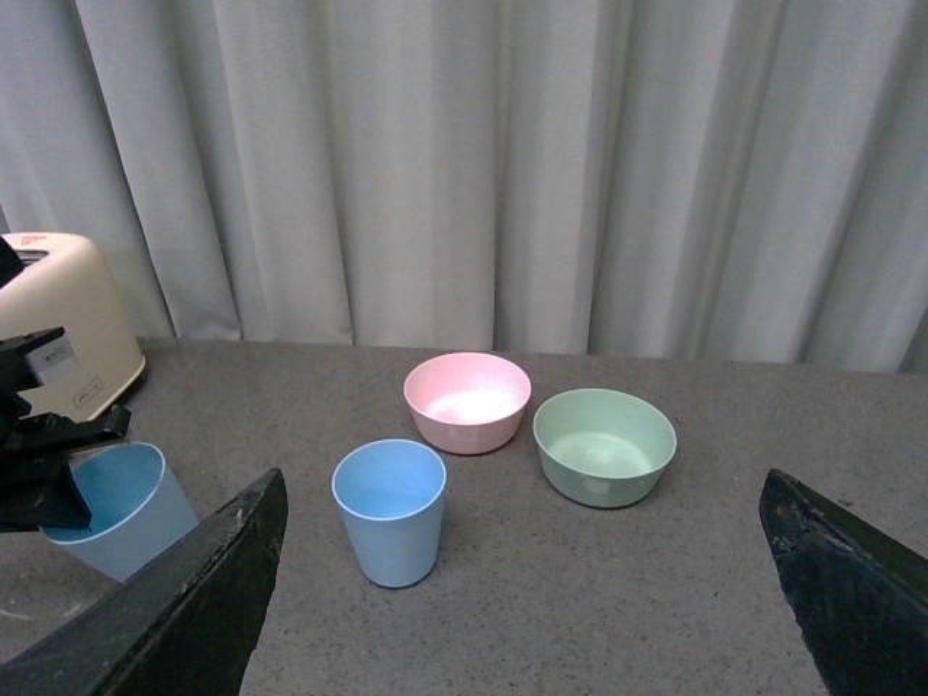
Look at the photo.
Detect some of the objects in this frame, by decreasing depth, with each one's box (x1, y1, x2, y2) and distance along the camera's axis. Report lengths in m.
1. pink bowl: [403, 352, 531, 455], 0.601 m
2. green bowl: [534, 389, 677, 508], 0.540 m
3. cream toaster: [0, 232, 145, 422], 0.528 m

